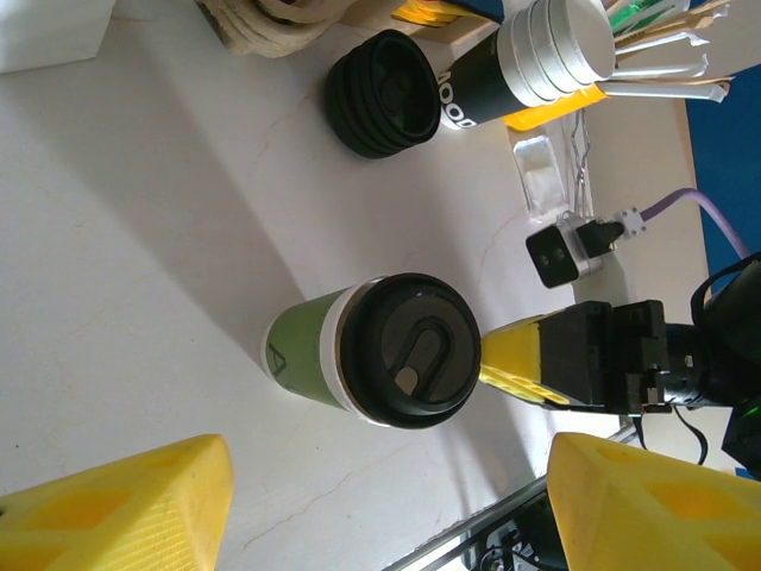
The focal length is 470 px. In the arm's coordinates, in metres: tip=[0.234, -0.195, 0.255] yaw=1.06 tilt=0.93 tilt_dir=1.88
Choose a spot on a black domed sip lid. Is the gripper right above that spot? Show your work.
Black domed sip lid: pixel (410, 349)
Spot straight below the gripper: (109, 404)
Offset right in the picture ~ 0.110 m
Offset up in the picture ~ 0.028 m
Picture right, in the arm's axes = (cos(yaw), sin(yaw)) = (cos(1.06), sin(1.06)) = (0.489, 0.872)
Picture up, in the arm's axes = (-sin(yaw), cos(yaw)) = (-0.872, 0.489)
Move = offset right * picture right + offset up * picture up = 0.110 * (0.489, 0.872) + 0.028 * (-0.872, 0.489) = (0.029, 0.110) m
New position = tip + move = (0.234, -0.195) + (0.029, 0.110) = (0.263, -0.085) m
Distance to move = sqrt(0.029**2 + 0.110**2) = 0.114 m
Lined up (within 0.02 m)? 0.114 >= 0.02, so no
